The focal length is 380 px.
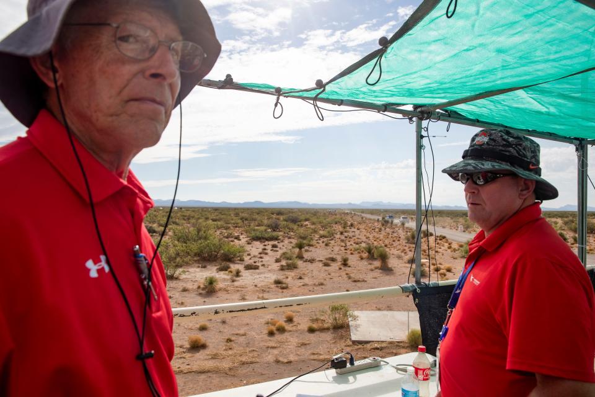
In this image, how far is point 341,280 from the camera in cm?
1502

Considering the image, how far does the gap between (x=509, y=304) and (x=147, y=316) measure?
140 cm

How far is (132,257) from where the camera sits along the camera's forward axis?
3.54ft

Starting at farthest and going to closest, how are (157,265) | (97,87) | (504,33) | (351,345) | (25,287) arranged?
1. (351,345)
2. (504,33)
3. (157,265)
4. (97,87)
5. (25,287)

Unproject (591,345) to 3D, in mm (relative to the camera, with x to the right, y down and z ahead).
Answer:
(1119, 560, 1454)

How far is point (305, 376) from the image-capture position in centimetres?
306

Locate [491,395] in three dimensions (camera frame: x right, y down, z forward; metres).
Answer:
(0.86, 0.87, 1.68)

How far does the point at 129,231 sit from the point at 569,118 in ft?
15.4

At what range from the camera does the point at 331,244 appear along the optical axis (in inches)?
1084

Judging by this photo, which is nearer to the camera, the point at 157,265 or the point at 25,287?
the point at 25,287

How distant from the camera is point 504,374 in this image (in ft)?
5.39

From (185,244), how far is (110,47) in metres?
21.9

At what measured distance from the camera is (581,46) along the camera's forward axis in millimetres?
2473

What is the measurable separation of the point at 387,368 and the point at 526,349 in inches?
77.3

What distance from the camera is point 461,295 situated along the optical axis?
2.02 m

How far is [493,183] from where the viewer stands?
6.72 feet

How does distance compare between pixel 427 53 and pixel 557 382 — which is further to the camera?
pixel 427 53

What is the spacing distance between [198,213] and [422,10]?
6362 centimetres

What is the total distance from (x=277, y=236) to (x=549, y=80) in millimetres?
28100

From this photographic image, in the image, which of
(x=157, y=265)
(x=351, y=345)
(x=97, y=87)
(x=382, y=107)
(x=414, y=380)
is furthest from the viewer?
(x=351, y=345)

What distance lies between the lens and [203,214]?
5653 centimetres

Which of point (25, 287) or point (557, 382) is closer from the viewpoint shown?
point (25, 287)

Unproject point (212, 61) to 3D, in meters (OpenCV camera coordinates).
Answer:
(-0.36, -0.58, 1.63)
